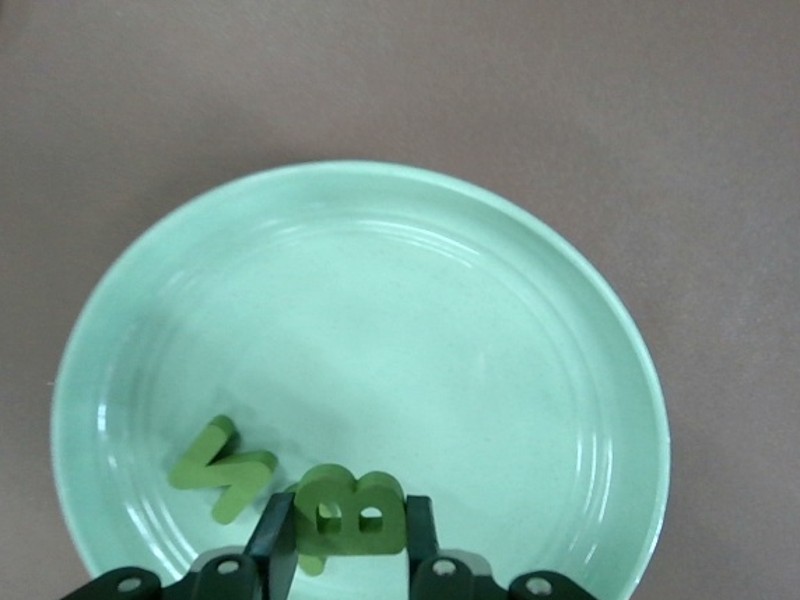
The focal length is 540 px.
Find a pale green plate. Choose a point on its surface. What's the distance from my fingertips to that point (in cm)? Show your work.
Where the fingertips would meet: at (349, 546), depth ≈ 16.4 cm
Pale green plate: at (383, 318), depth ≈ 18.4 cm
Ahead = object depth - fingertip depth = 18.4 - 16.4 = 2.0 cm
Right of the fingertips ≈ 1.0 cm
Down from the fingertips ≈ -7.0 cm
Straight-line distance = √(ahead² + right² + down²) = √(2.0² + 1.0² + (-7.0)²) = 7.3 cm
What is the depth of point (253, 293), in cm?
18.3
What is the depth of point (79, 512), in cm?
18.4
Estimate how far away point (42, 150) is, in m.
0.18
